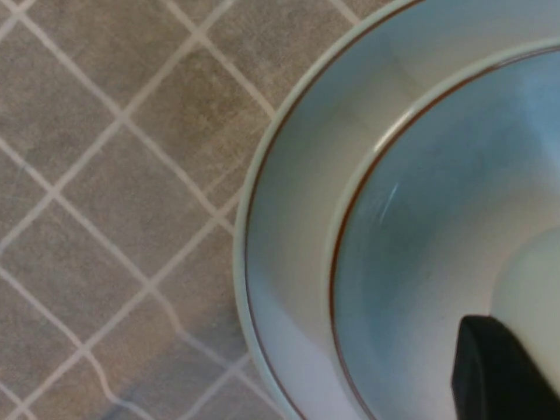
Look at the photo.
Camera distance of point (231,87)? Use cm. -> It's about 18 centimeters away.
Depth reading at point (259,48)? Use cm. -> Depth: 18 centimeters.
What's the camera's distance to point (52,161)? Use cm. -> Roughly 20 centimeters.
